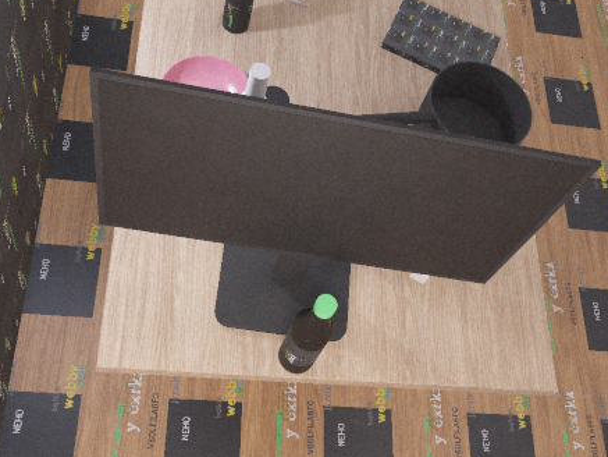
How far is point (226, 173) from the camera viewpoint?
104.8cm

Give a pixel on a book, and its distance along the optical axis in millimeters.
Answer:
(436, 36), 1665 millimeters

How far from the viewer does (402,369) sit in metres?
1.346

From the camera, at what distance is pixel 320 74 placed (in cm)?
158.5

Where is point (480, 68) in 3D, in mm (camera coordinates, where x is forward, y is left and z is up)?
(1537, -339, 305)

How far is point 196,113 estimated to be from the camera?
3.065 ft

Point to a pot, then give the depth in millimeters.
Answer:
[472,105], 1618 millimeters

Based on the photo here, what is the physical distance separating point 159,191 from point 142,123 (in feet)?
0.531

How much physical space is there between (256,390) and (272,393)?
0.122 ft

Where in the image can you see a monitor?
(313, 192)

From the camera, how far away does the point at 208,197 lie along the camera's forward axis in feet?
3.635

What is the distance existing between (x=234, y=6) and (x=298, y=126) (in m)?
0.665

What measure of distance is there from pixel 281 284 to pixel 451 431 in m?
0.845

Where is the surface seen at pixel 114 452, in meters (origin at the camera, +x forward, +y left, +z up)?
(1.827, 0.417, -0.492)

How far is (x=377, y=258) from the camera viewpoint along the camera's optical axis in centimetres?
123.5

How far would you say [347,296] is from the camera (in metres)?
1.375

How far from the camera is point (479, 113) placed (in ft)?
5.289
